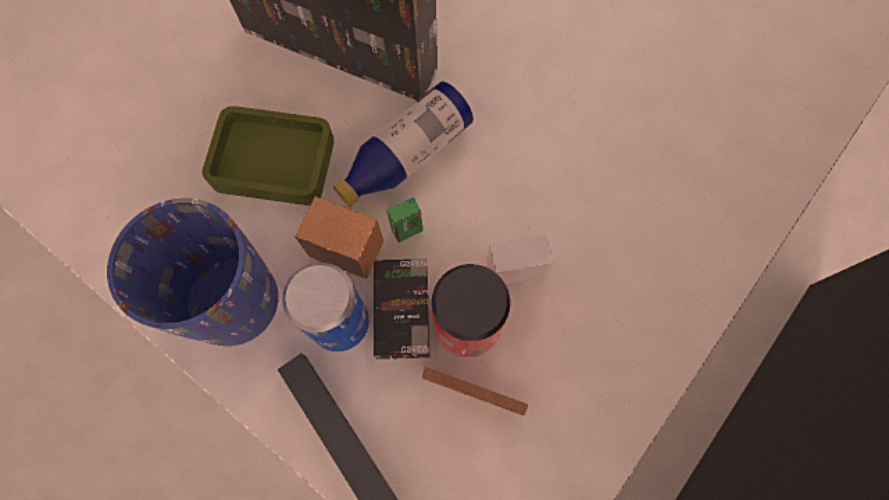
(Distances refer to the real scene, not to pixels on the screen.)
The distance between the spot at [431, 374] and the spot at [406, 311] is 7.1 centimetres.
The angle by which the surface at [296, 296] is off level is 0°.
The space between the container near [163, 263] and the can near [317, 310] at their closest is 3.1 centimetres.
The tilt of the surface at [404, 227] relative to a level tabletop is 90°.
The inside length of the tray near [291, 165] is 11.8 centimetres.
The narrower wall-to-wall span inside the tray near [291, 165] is 8.5 centimetres.
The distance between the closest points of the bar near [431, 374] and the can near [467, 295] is 2.5 centimetres.
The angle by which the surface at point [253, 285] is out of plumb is 3°.
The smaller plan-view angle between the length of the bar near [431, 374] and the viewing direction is 69°.
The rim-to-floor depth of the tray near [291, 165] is 2.1 centimetres.
